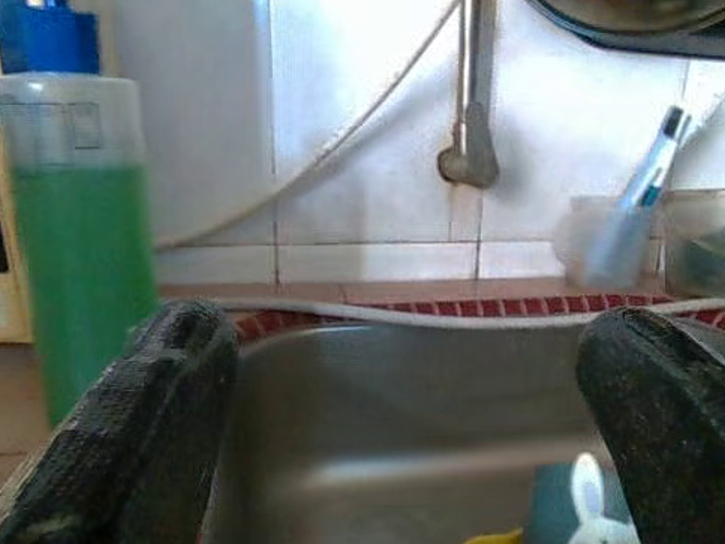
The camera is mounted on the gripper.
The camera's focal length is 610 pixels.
Operator: depth from camera for point 117,144
Options: 10.5 inches | 26.5 inches | 16.7 inches | 6.6 inches
Robot: 10.5 inches
Operator: What's the depth to point 640,459?
Options: 3.3 inches | 1.9 inches
Robot: 3.3 inches
Operator: Looking at this photo, is point 333,32 or point 599,394 farther from where the picture was taken?
Options: point 333,32 | point 599,394
Robot: point 333,32
